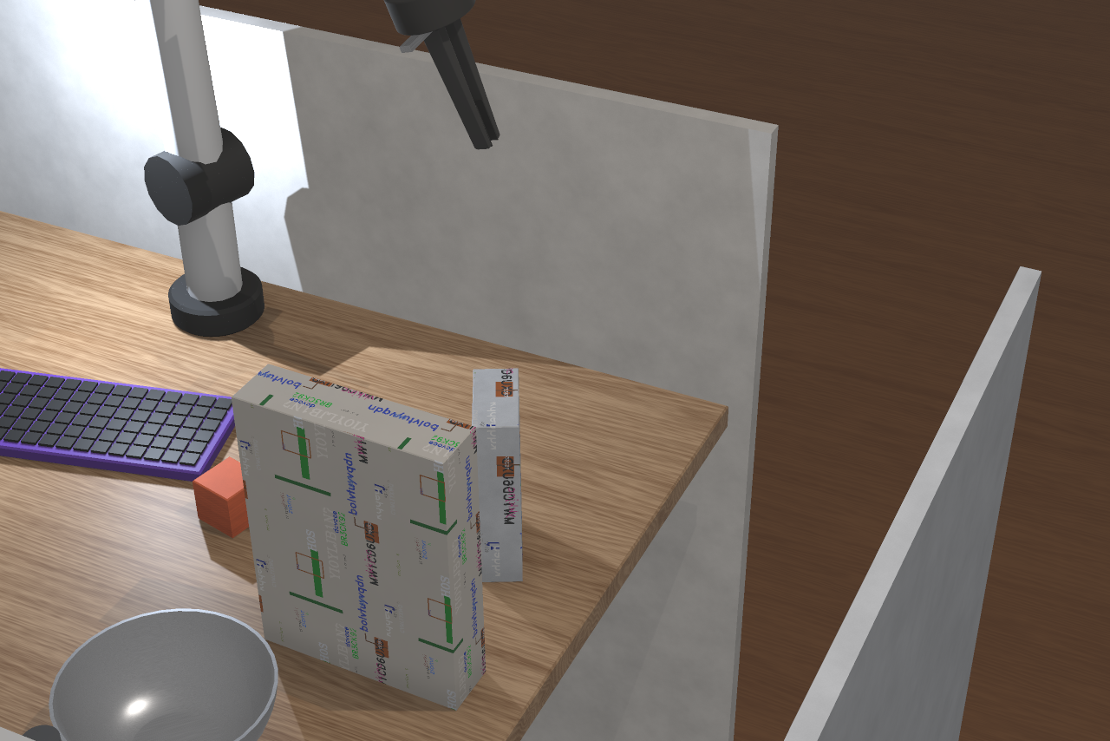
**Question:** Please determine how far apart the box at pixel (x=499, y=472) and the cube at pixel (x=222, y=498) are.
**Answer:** 0.29m

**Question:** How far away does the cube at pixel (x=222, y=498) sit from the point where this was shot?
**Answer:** 1.69m

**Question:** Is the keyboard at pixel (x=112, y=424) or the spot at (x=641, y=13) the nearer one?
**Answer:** The keyboard at pixel (x=112, y=424)

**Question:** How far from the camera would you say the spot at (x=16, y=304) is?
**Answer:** 2.05m

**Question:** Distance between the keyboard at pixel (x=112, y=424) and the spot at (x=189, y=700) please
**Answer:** 0.41m

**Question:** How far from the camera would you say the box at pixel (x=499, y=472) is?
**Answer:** 1.59m

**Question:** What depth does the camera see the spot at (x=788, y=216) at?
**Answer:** 3.66m

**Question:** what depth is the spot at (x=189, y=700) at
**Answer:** 1.53m

